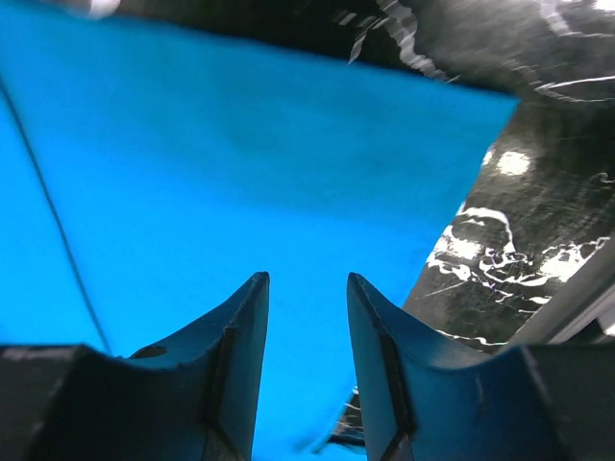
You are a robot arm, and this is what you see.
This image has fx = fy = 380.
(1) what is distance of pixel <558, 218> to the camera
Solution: Approximately 17.5 cm
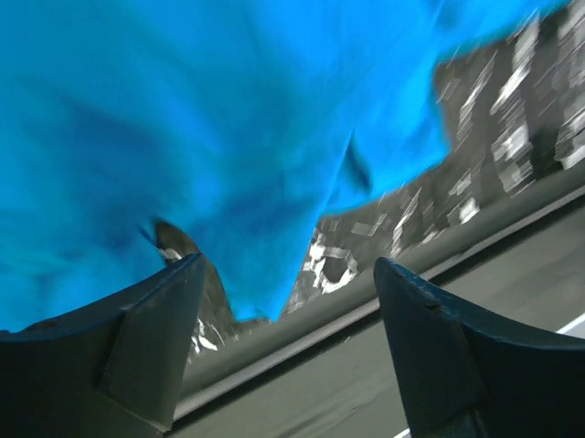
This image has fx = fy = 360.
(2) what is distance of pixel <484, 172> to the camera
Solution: Approximately 23.6 cm
